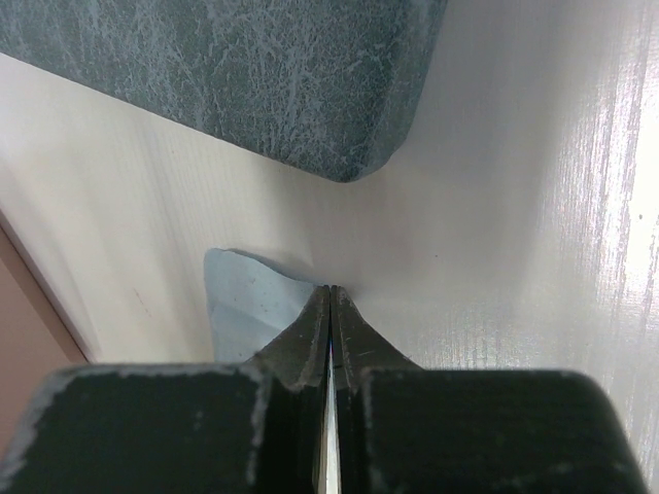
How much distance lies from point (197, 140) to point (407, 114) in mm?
87

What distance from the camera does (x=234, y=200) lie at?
15.5cm

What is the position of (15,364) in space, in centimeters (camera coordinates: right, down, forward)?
(-18.0, 6.5, 22.6)

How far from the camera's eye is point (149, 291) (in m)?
0.205

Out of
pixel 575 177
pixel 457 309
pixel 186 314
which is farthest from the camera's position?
pixel 186 314

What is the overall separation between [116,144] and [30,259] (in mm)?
134

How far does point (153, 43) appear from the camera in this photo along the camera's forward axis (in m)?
0.101

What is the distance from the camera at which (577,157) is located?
0.099 meters

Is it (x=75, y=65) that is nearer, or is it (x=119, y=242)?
(x=75, y=65)

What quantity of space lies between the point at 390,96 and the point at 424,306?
7.4 centimetres

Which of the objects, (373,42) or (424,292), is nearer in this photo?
(373,42)

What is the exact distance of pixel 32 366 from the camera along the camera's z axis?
0.231 meters

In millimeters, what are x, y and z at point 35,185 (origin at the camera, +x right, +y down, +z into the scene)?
(-162, -35, 215)

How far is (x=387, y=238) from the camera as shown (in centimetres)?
13.1

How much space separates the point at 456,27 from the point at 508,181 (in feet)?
0.136

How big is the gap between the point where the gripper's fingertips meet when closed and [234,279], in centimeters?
4.7

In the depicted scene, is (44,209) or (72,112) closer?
(72,112)

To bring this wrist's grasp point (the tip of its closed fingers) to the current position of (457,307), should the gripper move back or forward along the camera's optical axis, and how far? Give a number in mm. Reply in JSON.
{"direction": "back", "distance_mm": 20}

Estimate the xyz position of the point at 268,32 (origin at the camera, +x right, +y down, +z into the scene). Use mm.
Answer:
(-14, -47, 87)

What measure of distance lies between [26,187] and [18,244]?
0.049 meters

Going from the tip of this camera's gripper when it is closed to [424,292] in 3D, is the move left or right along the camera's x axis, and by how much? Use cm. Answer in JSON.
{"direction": "right", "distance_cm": 3.1}

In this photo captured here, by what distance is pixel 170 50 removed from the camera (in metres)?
0.100

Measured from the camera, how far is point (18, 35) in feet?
0.405

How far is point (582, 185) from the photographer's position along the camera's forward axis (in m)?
0.101

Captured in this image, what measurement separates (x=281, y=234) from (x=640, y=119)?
0.362 ft

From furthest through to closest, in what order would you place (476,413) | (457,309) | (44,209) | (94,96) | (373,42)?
(44,209) > (94,96) > (457,309) > (373,42) > (476,413)

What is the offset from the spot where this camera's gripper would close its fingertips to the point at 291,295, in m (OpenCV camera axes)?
(-0.016, 0.002, 0.011)
